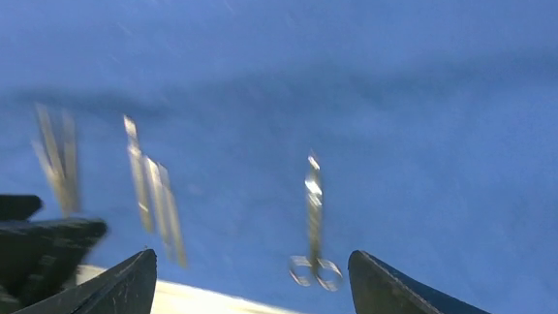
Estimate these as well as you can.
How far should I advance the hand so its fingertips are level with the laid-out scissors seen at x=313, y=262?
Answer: Roughly 4.7 inches ahead of the tips.
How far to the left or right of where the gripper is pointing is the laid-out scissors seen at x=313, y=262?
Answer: 2.3 inches to the right or so.
